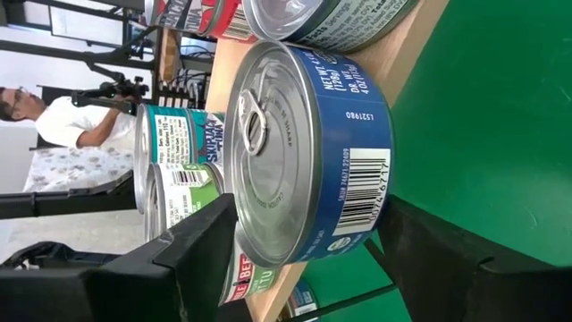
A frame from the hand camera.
Work out how far the gripper fingertips are from the blue-labelled tin at (308, 152). (Unit: mm) Digits only.
Answer: 34
